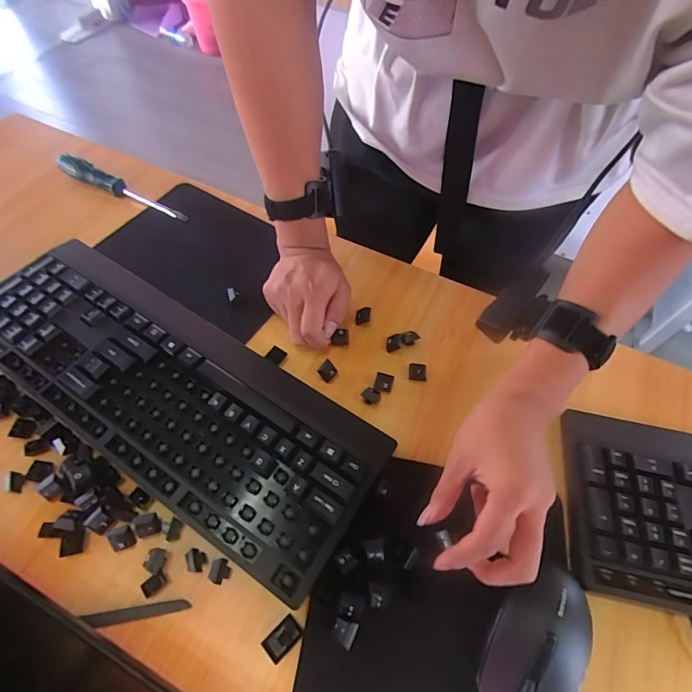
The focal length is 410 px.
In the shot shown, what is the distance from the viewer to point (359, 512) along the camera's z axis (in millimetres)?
336

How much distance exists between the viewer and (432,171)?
455mm

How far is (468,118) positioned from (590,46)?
0.434 feet

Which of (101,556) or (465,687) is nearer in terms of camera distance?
(465,687)

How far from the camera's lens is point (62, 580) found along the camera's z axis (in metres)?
0.318

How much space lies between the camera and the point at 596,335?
0.310 m

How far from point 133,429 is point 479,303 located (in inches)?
14.88

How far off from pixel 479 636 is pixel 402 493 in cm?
11.4

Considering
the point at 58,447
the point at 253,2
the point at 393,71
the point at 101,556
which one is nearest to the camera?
the point at 253,2

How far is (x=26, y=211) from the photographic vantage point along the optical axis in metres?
0.519

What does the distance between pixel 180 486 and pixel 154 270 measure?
25.9cm

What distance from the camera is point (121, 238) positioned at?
0.498m

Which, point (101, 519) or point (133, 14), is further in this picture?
point (133, 14)

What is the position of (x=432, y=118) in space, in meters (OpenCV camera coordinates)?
(0.089, -0.235, 0.422)

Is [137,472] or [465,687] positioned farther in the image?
[137,472]

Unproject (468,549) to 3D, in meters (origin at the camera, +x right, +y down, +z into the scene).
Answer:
(0.084, 0.139, 0.280)

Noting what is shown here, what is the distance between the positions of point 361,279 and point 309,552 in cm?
29.4

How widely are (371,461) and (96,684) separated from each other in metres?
0.248

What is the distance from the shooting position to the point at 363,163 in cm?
50.7

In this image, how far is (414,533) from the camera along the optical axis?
328 millimetres

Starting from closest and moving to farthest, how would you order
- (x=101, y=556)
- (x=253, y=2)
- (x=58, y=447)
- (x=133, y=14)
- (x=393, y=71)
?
1. (x=253, y=2)
2. (x=101, y=556)
3. (x=58, y=447)
4. (x=393, y=71)
5. (x=133, y=14)

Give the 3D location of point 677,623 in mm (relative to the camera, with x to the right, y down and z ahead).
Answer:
(253, 212, 313)

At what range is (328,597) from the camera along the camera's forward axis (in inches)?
12.27
